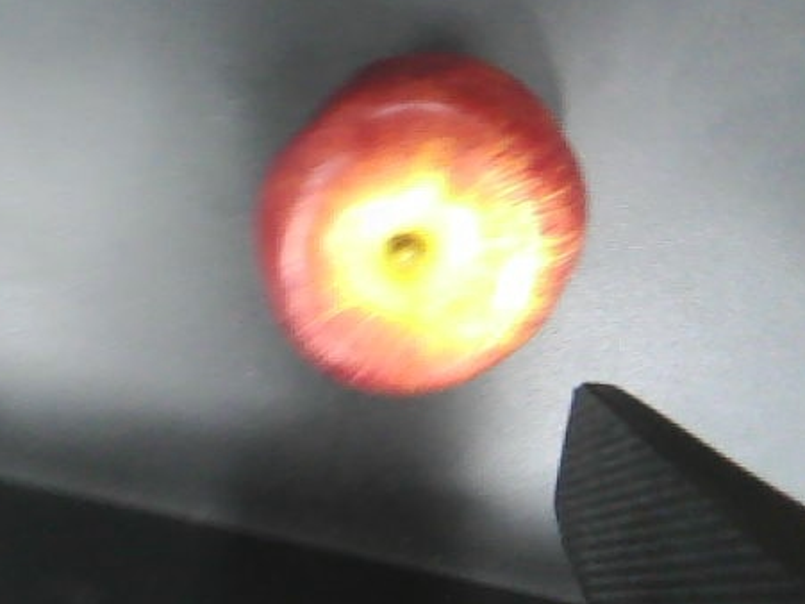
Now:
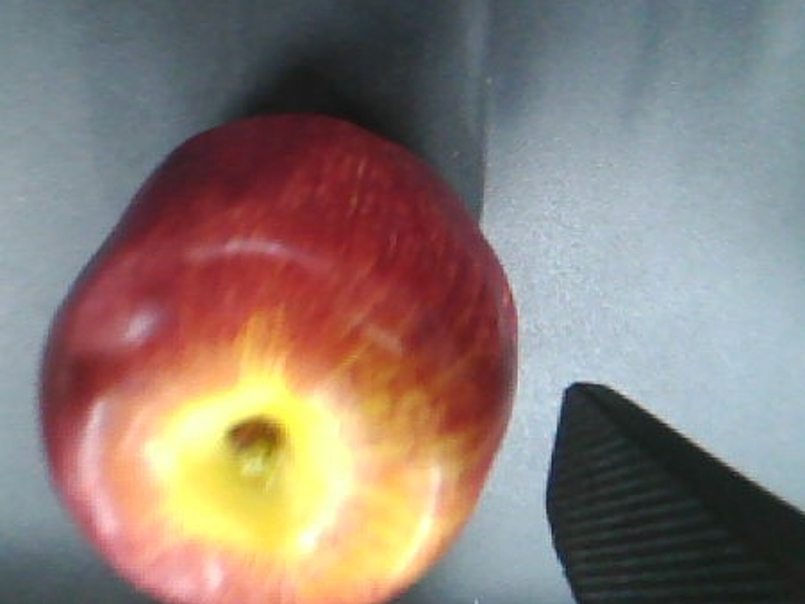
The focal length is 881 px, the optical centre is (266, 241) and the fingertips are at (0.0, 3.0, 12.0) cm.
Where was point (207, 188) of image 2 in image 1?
[399, 73]
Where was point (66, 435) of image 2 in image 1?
[281, 226]
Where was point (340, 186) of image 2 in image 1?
[486, 80]
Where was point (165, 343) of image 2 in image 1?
[363, 160]
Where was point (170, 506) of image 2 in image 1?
[349, 276]
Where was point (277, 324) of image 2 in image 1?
[443, 149]
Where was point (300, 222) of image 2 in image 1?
[462, 94]
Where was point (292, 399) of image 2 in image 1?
[447, 199]
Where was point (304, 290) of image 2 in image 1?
[462, 130]
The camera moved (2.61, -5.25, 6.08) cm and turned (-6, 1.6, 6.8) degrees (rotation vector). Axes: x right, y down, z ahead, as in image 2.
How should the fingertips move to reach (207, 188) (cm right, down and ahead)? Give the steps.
Match in image 1: (399, 73)
Lens distortion: small
Corrected for the turn = (399, 73) rotated by (6, -1.6, -6.8) degrees = (350, -38)
Shift in y = -38 - 188 = -226 px
Pixels from centre = -38 - 241 = -279 px
Depth = (focal length × move down - pixels from centre × move ahead) / shift = (881 × (-5.25) - (-279) × 6.08) / (-226) = (-4625.25 - (-1696.32)) / (-226) = -2928.93 / (-226) = 13.0 cm
Right of the camera = (x - centre x) × depth / focal length = (207 - 266) × 13.0 / 881 = -0.9 cm
Down from the camera = (y - centre y) × depth / focal length = (188 - 241) × 13.0 / 881 = -0.8 cm
From the fingertips = (right, down, depth) - fingertips = (-0.9, -0.8, 13.0) - (0.0, 3.0, 12.0) = (-0.9, -3.8, 1.0) cm
If I closed now, would that point be between the fingertips? no
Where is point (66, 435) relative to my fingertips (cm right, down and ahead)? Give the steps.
Match in image 1: (281, 226)
Lens distortion: small
Corrected for the turn = (281, 226) rotated by (6, -1.6, -6.8) degrees = (249, 133)
Shift in y = 133 - 435 = -302 px
Pixels from centre = 133 - 241 = -108 px
Depth = (focal length × move down - pixels from centre × move ahead) / shift = (881 × (-5.25) - (-108) × 6.08) / (-302) = (-4625.25 - (-656.64)) / (-302) = -3968.61 / (-302) = 13.1 cm
Right of the camera = (x - centre x) × depth / focal length = (66 - 266) × 13.1 / 881 = -3.0 cm
Down from the camera = (y - centre y) × depth / focal length = (435 - 241) × 13.1 / 881 = 2.9 cm
From the fingertips = (right, down, depth) - fingertips = (-3.0, 2.9, 13.1) - (0.0, 3.0, 12.0) = (-3.0, -0.1, 1.1) cm
If I closed now, would that point be between the fingertips? maybe
